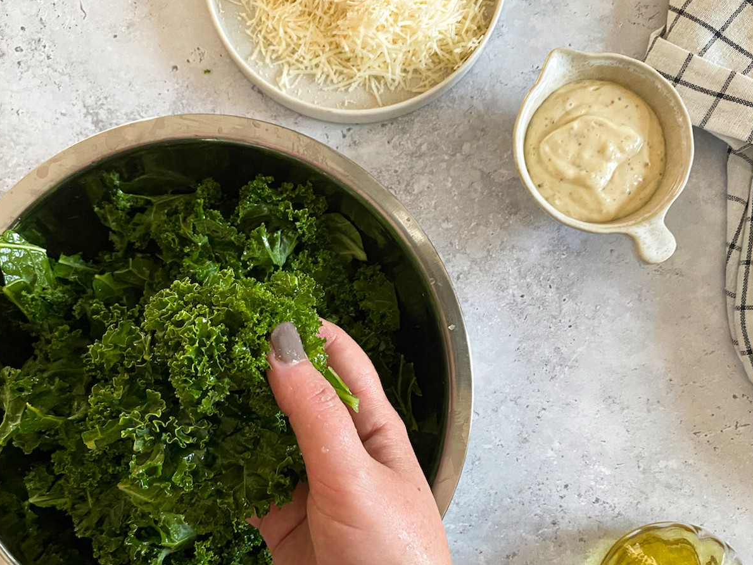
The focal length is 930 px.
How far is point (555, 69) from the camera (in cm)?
49.1
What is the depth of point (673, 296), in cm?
53.7
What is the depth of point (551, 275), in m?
0.527
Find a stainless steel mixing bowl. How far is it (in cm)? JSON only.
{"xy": [83, 231], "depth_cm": 46.4}
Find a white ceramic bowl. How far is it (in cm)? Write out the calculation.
Location: (670, 123)
Edge pixels: (572, 50), (672, 252)
Span in the image = √((672 - 572)² + (252 - 50)²) = 225 px
Actual span ≈ 11.9 cm
Depth = focal length × actual span / span in the image = 930 × 11.9 / 225 = 49.2 cm
